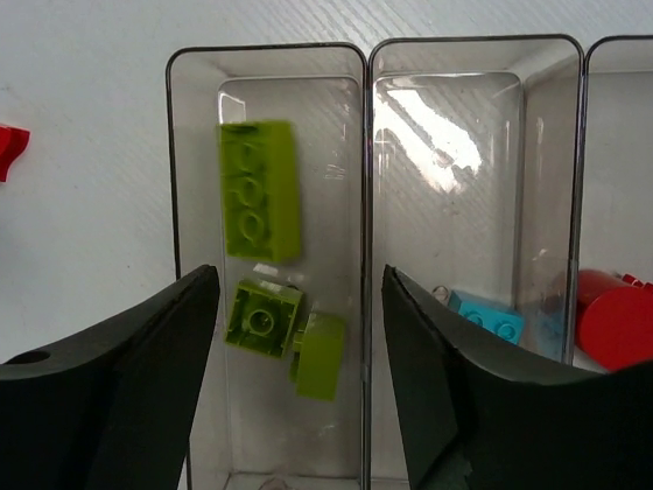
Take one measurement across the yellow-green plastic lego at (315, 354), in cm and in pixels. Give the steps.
Physical size ≈ 4.2 cm
Edge pixels: (310, 397), (322, 312)
Apparent size = √((322 − 310)² + (397 − 312)²) = 86 px
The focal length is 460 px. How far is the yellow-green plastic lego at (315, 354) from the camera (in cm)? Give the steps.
Depth = focal length × physical size / apparent size = 460 × 4.2 / 86 = 22.5 cm
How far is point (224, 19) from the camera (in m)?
0.232
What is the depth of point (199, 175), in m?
0.242
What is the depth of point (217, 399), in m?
0.260
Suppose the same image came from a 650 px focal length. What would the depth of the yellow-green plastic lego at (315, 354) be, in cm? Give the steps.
Depth = focal length × physical size / apparent size = 650 × 4.2 / 86 = 31.7 cm
